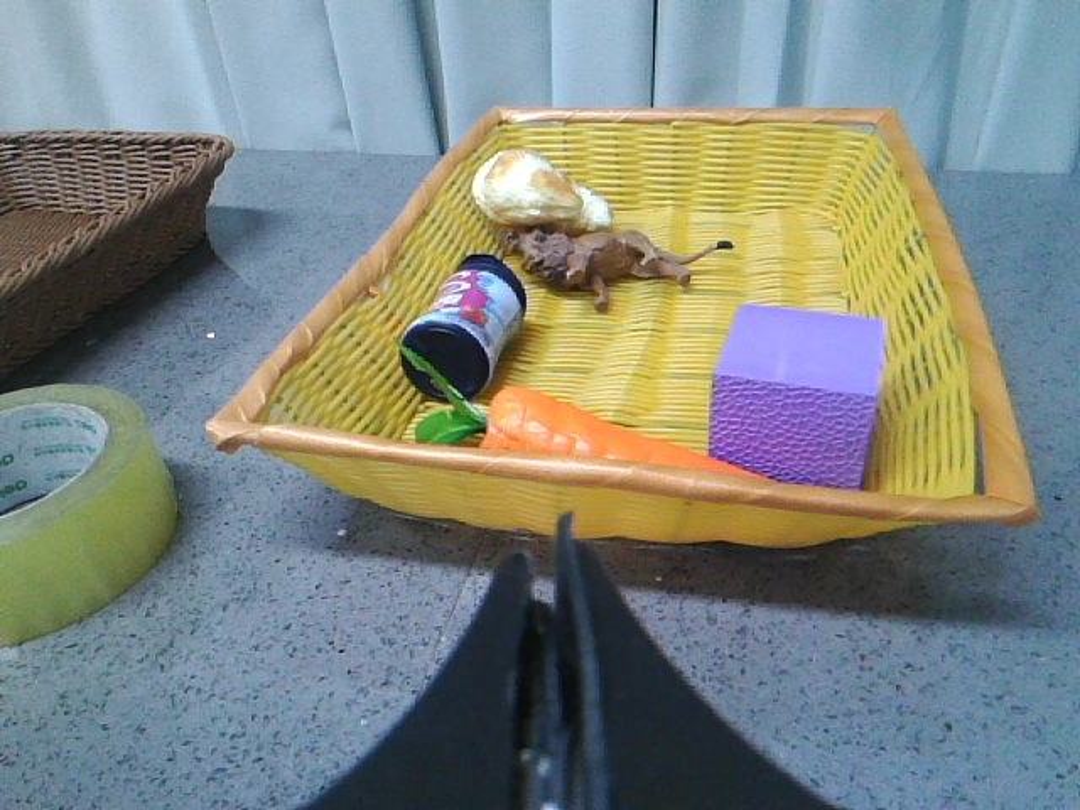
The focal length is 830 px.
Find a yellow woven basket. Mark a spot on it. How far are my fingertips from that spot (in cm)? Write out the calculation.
Where the fingertips would meet: pixel (555, 613), depth: about 11.7 cm
Yellow woven basket: pixel (822, 198), depth: about 57.7 cm
Forward = object depth - fingertip depth = 57.7 - 11.7 = 46.0 cm
Right of the fingertips: about 19.6 cm
Down from the fingertips: about -16.1 cm
Straight-line distance = sqrt(forward^2 + right^2 + down^2) = sqrt(46.0^2 + 19.6^2 + (-16.1)^2) = 52.5 cm
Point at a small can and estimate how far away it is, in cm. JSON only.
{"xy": [463, 333], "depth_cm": 39.8}
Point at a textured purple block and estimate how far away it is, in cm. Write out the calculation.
Position in the image: (797, 378)
Edge pixels: (714, 386), (875, 404)
Span in the image = sqrt((875 - 714)^2 + (404 - 386)^2) = 162 px
Physical span: about 5.8 cm
Depth = focal length * physical span / span in the image = 830 * 5.8 / 162 = 29.7 cm
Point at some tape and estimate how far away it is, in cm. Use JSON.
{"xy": [88, 496], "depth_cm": 31.9}
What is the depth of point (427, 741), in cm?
7.1
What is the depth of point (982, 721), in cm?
27.4
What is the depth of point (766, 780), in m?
0.06
